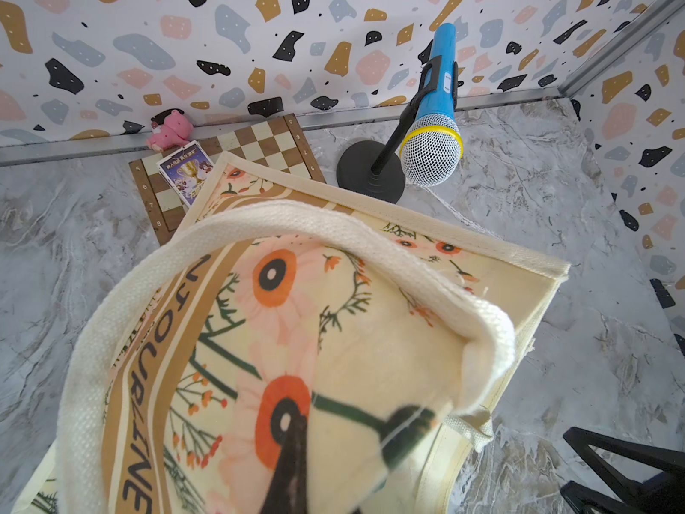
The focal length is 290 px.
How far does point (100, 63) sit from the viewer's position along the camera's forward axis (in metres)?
0.311

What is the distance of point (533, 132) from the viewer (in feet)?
2.029

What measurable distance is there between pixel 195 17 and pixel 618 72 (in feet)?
2.522

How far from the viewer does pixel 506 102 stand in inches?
24.83

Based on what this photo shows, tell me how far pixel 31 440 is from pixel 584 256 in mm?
862

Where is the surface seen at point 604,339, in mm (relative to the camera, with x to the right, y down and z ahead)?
(453, 137, 545)

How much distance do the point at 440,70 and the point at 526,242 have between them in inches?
14.57

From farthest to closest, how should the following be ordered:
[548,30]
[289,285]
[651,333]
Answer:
[651,333]
[548,30]
[289,285]

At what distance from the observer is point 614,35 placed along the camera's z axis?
1.956 ft

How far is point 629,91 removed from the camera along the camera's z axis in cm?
62.0

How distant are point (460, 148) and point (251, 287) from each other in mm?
213

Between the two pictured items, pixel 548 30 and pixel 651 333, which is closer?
pixel 548 30

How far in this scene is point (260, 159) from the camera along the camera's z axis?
401mm

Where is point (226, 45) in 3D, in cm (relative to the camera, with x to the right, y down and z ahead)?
(-14.3, -24.2, 34.9)

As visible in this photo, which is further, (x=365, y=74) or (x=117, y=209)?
(x=365, y=74)

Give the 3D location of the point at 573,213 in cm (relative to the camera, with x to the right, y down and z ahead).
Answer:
(43.5, -7.5, 59.6)

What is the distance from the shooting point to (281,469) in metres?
0.083

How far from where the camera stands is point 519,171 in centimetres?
58.2

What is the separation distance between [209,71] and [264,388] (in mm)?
407

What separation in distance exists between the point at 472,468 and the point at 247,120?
599 mm

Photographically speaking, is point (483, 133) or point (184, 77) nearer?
point (184, 77)

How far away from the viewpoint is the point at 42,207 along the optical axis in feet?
1.098

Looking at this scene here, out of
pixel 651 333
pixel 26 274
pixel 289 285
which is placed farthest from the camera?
pixel 651 333
